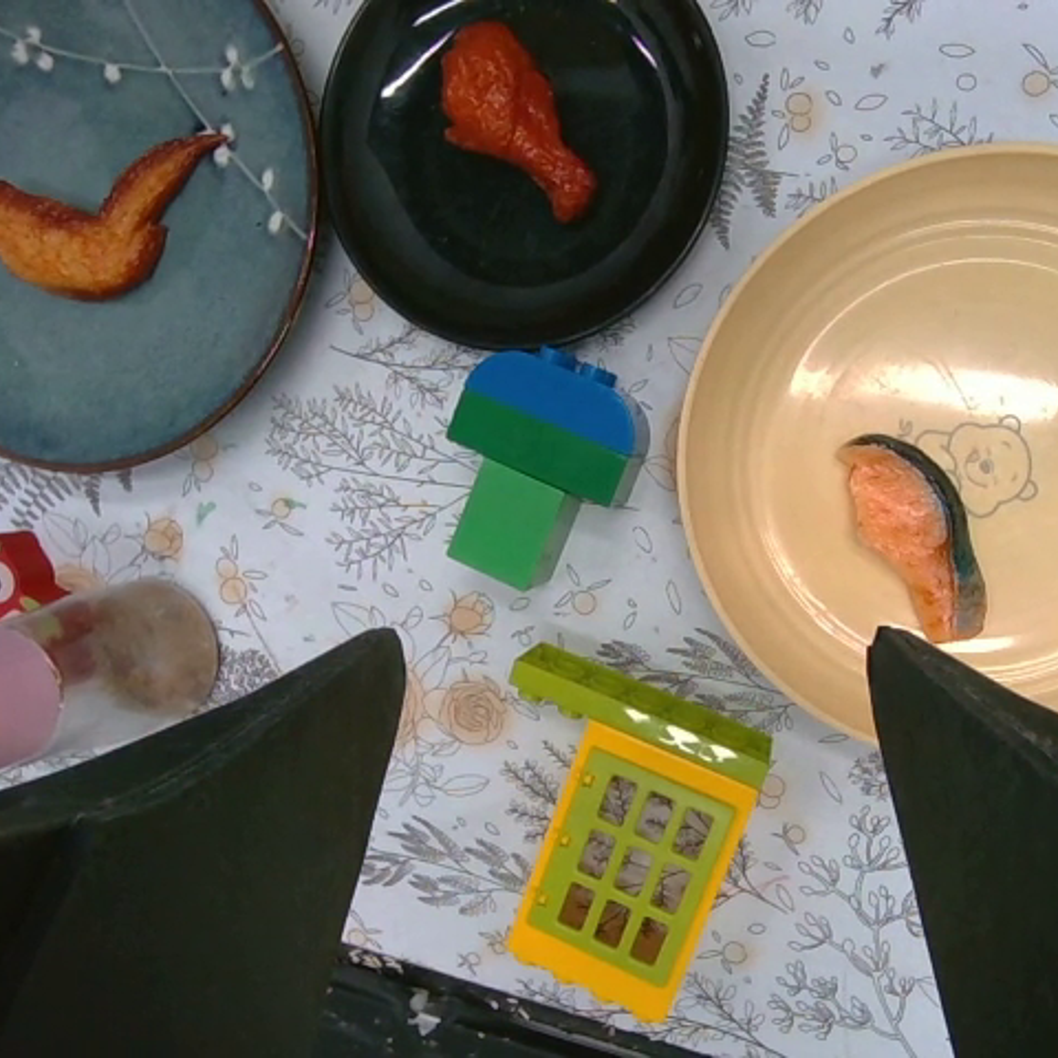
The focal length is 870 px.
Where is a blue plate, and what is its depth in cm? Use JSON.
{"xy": [56, 93], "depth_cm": 34.4}
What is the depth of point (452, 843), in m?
0.352
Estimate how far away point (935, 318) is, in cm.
29.5
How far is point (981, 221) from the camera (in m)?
0.283
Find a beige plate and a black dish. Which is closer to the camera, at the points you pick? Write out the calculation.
Beige plate: pixel (1041, 314), depth ~ 28.9 cm
Black dish: pixel (448, 230), depth ~ 32.2 cm
Compare the depths: 28.9 < 32.2
Answer: beige plate
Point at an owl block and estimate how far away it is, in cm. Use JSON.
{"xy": [7, 583], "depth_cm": 35.9}
